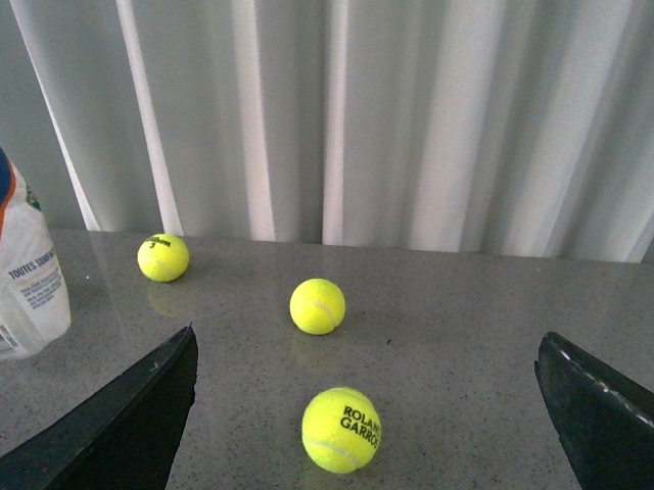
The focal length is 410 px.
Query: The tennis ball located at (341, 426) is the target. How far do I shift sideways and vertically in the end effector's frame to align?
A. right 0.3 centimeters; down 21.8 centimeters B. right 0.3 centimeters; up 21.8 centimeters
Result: A
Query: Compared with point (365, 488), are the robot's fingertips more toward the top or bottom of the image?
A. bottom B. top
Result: B
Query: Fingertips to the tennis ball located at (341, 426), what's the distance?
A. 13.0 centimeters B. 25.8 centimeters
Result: B
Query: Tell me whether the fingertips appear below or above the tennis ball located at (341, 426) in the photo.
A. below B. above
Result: B
